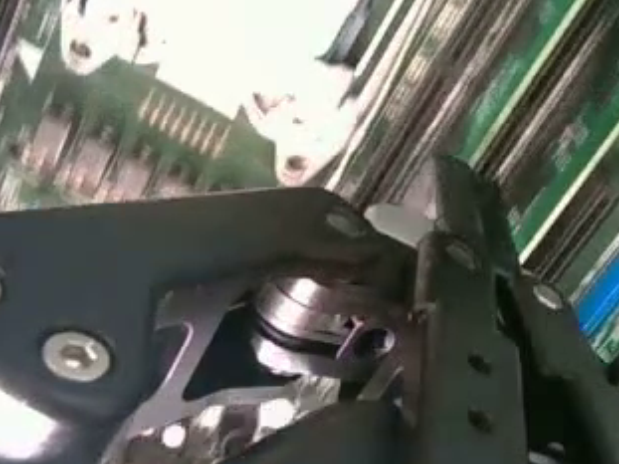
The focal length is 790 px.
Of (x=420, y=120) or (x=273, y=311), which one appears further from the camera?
(x=420, y=120)

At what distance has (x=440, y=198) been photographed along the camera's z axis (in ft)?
0.480

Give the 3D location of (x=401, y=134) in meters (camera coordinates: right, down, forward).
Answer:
(0.022, -0.023, 0.189)

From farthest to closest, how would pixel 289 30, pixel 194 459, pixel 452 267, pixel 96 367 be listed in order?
1. pixel 194 459
2. pixel 289 30
3. pixel 452 267
4. pixel 96 367

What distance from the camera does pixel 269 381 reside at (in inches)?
4.41

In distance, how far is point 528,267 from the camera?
0.200 meters

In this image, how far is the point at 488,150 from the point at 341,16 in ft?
0.154

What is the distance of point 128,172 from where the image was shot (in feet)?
0.660

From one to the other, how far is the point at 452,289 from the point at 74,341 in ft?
0.184

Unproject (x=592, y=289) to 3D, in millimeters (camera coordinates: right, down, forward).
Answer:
(75, 15, 201)

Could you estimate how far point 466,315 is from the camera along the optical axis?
106 millimetres

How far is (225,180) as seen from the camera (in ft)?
0.657

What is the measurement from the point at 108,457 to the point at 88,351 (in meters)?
0.010

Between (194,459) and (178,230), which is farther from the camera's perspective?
(194,459)

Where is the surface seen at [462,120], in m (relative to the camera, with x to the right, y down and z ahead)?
(0.037, -0.027, 0.186)

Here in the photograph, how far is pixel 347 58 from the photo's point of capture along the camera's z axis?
180 mm

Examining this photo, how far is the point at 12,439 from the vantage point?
7.3 centimetres

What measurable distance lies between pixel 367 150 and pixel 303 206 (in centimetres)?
7.2

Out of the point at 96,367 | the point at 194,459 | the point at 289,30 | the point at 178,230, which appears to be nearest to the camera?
the point at 96,367

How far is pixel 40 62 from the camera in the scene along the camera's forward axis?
0.633 feet

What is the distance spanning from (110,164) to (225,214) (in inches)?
3.85

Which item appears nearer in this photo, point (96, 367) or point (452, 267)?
point (96, 367)
